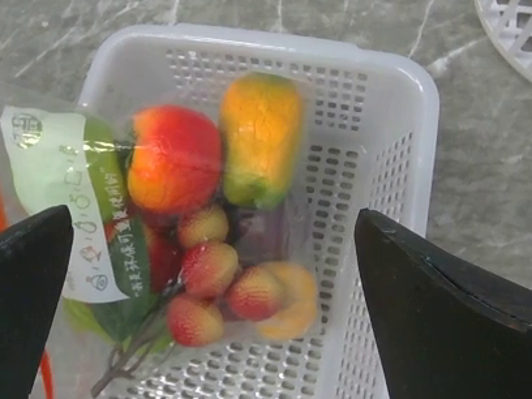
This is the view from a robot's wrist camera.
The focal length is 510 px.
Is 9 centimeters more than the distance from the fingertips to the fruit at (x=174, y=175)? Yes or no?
no
